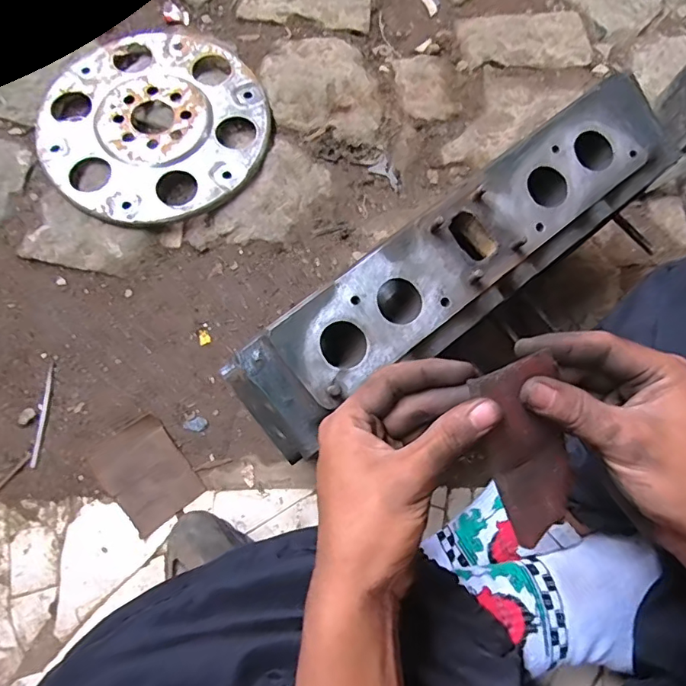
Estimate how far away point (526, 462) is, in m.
0.288
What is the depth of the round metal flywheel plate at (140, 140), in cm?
60.5
